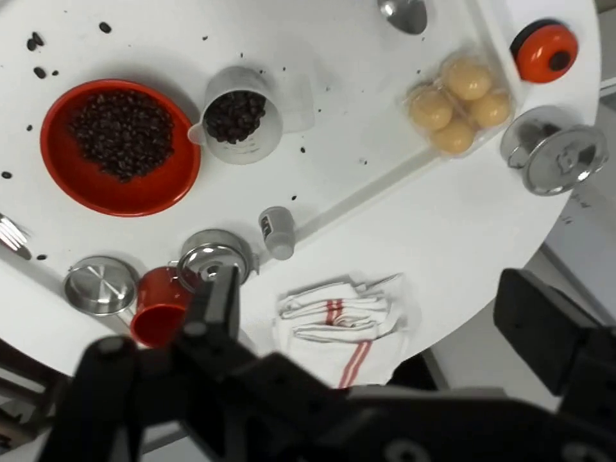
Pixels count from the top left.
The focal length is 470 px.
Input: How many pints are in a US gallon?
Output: There are 8 pints in a US gallon.
Input: depth of the red bowl @ (x=142, y=196)
(in centimetres)
Output: 54.5 cm
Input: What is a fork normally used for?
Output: It is used for picking up and eating food.
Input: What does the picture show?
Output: A robot or gripper camera looks down on a white table with coffee beans, cups, small metal pots, a folded towel and a clear pack of round yellowish items.
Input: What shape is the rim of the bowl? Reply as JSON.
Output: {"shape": "round"}
